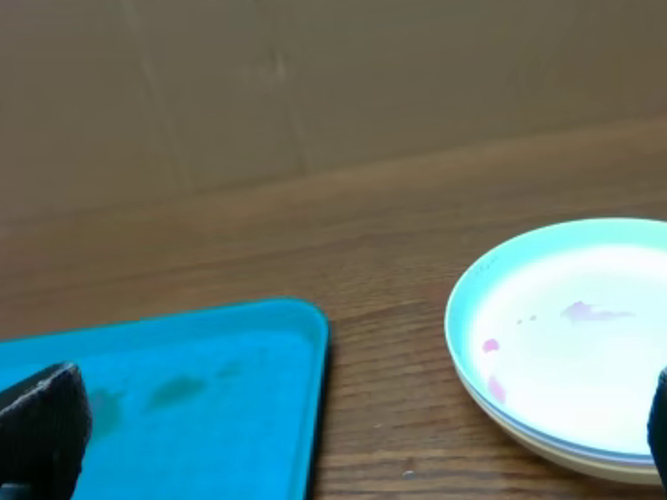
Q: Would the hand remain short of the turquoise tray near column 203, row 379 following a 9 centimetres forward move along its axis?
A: yes
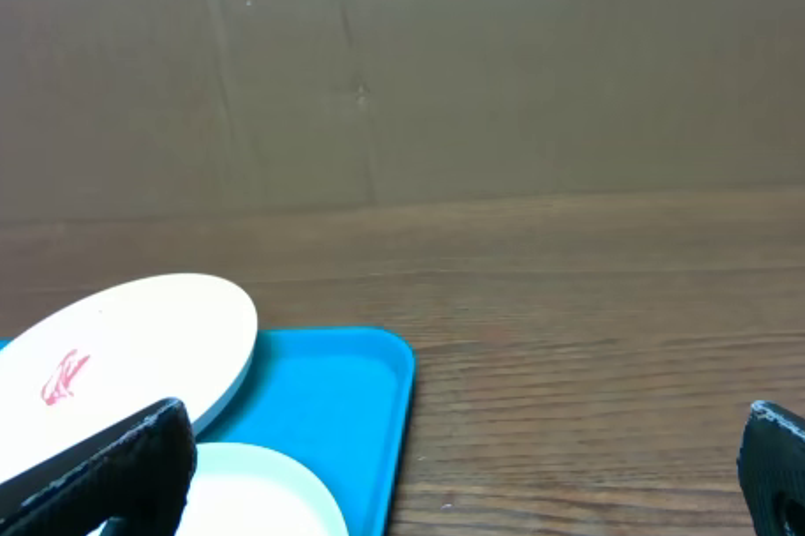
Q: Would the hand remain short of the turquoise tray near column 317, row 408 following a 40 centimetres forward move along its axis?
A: no
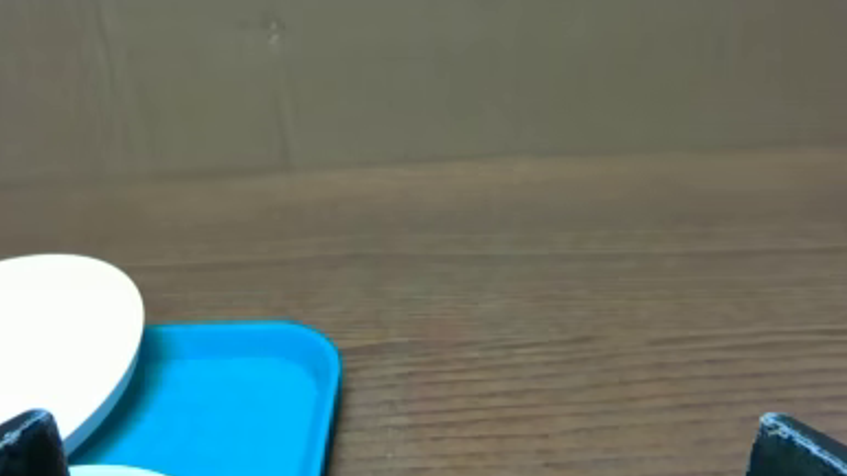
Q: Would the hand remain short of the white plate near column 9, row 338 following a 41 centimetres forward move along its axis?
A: no
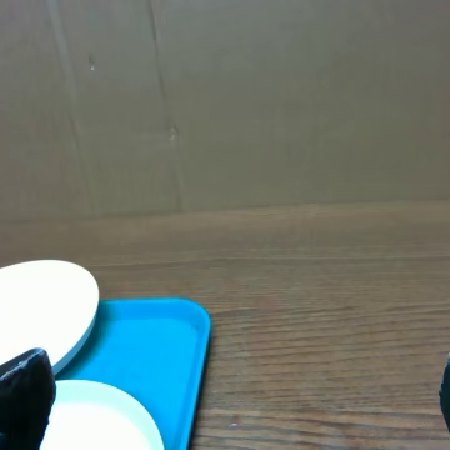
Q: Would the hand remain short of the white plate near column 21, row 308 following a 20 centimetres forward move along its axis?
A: yes
